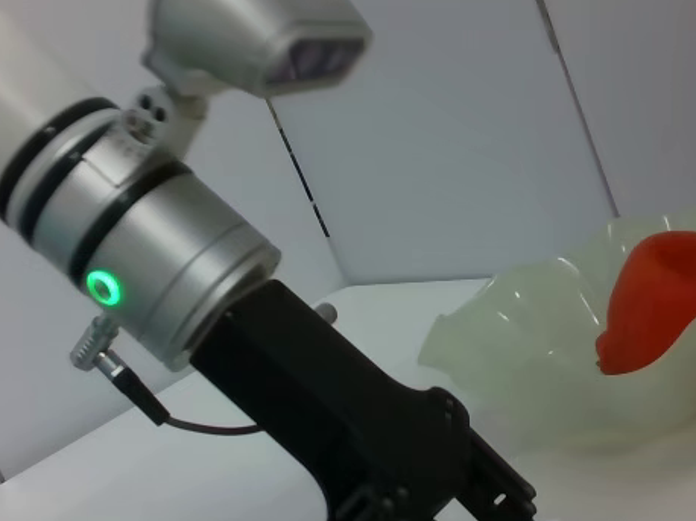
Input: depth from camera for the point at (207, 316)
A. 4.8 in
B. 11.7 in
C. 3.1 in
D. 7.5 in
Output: B
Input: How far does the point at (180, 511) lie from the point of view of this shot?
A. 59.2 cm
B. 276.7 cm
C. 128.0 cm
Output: A
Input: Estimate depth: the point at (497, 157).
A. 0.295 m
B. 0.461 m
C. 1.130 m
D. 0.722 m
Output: D
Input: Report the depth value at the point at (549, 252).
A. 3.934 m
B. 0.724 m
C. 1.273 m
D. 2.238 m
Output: B
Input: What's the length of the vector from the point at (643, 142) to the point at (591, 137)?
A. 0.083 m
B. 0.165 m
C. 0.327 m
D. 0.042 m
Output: D
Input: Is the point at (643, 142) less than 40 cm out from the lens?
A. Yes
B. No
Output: B
